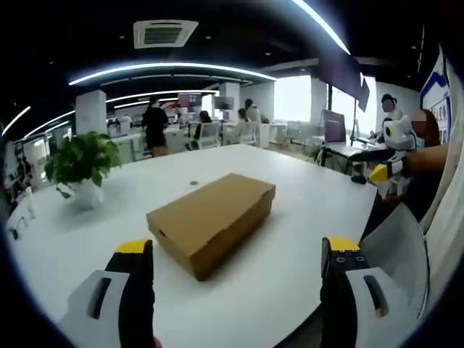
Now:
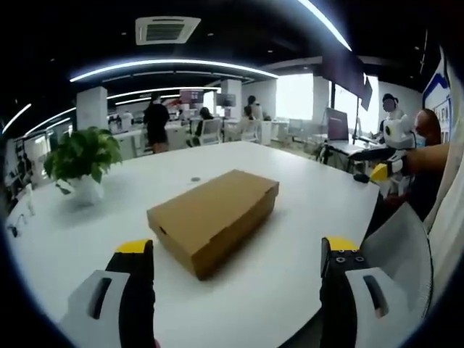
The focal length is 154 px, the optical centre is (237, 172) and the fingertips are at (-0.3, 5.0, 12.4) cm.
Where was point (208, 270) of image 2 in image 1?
[206, 271]
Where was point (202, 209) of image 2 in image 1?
[200, 212]
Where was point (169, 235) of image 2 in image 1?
[168, 237]
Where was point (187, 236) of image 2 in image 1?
[185, 238]
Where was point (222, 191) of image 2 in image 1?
[220, 194]
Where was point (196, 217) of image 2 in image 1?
[195, 219]
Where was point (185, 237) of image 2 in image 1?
[184, 239]
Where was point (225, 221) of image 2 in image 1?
[222, 223]
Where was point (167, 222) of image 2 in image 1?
[166, 225]
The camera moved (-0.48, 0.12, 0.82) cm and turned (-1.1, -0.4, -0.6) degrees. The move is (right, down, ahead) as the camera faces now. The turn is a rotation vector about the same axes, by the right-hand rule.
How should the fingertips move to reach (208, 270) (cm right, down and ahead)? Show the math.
In image 1: (206, 271)
Lens distortion: too large to triangulate
Estimated depth: about 23.8 cm
Right of the camera: about -5.4 cm
Down from the camera: about 18.1 cm
Offset = (right, down, depth) - fingertips = (-5.4, 18.1, 23.8) - (-0.3, 5.0, 12.4) = (-5.1, 13.1, 11.4) cm
Would closing now pinch that exact spot? no
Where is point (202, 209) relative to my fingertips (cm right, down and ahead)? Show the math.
In image 1: (200, 212)
Lens distortion: small
Corrected for the turn = (200, 212) rotated by (1.1, 0.4, 0.6) degrees = (201, 208)
Shift in x = 201 - 202 = -1 px, too small to triangulate
Estimated depth: about 29.1 cm
Right of the camera: about -6.9 cm
Down from the camera: about 7.1 cm
Offset = (right, down, depth) - fingertips = (-6.9, 7.1, 29.1) - (-0.3, 5.0, 12.4) = (-6.6, 2.1, 16.7) cm
Would closing now pinch that exact spot? no
